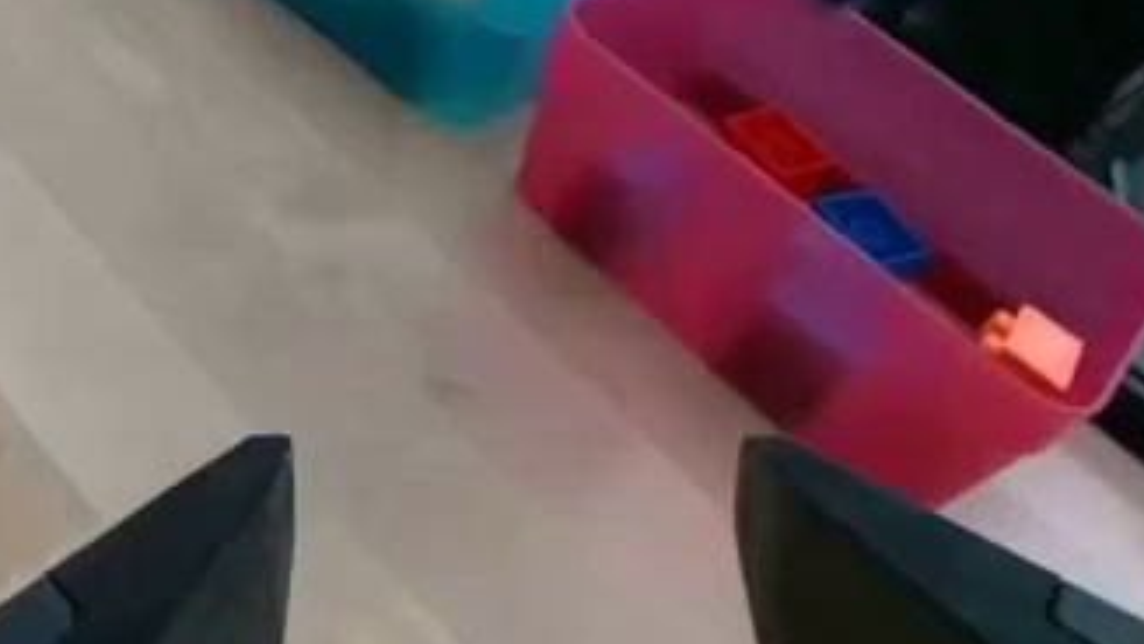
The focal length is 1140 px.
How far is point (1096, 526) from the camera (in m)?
0.355
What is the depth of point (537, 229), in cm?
37.2
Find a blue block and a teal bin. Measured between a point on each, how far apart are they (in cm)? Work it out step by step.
Blue block: pixel (865, 208), depth: about 40.3 cm
Teal bin: pixel (446, 19), depth: about 37.0 cm
Gap in the image plane: about 16.1 cm
Depth gap = 40.3 - 37.0 = 3.3 cm
Total distance = sqrt(gap in the image plane^2 + depth gap^2) = sqrt(16.1^2 + 3.3^2) = 16.4 cm
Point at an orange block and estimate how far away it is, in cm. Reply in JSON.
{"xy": [1026, 341], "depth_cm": 31.4}
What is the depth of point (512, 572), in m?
0.278
